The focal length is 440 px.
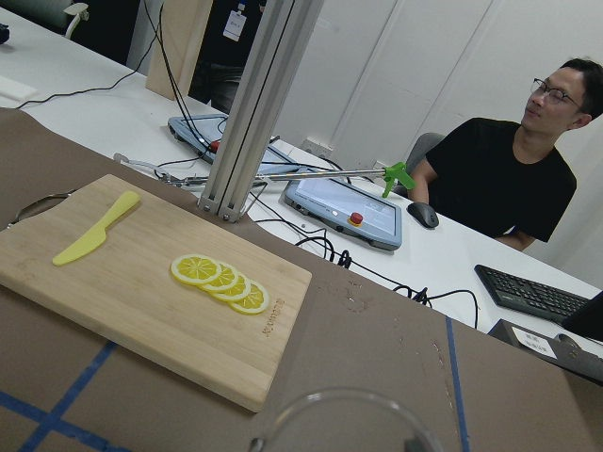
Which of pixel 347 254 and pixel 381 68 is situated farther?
pixel 381 68

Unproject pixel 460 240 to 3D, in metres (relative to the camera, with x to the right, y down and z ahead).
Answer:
(0.452, 0.046, 1.251)

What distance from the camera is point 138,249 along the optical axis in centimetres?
52.6

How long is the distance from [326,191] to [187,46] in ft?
1.869

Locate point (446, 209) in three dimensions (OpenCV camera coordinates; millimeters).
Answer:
(534, -56, 1623)

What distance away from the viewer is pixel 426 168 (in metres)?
1.640

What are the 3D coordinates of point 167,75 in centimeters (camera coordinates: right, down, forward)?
(-38.3, -42.1, 123.3)

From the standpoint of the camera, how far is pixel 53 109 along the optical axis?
0.960 meters

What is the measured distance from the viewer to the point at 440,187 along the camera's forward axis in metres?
1.628

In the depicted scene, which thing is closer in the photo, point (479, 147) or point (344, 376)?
point (344, 376)

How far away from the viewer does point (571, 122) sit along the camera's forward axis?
137.6 centimetres

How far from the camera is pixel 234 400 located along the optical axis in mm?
425

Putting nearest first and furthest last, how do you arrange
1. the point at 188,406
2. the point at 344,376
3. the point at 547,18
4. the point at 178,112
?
the point at 188,406 → the point at 344,376 → the point at 178,112 → the point at 547,18

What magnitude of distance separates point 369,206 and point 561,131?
76.2 cm

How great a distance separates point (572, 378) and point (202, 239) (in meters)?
0.624

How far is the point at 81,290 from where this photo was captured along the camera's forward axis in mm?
443

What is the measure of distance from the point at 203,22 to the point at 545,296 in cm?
117.3

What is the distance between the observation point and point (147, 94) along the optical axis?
1.234 meters

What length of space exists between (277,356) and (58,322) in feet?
0.727

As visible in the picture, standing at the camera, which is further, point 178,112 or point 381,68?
point 381,68

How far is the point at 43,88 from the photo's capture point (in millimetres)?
1025

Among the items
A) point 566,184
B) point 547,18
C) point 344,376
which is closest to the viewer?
point 344,376

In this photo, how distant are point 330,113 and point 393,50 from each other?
47.3 centimetres
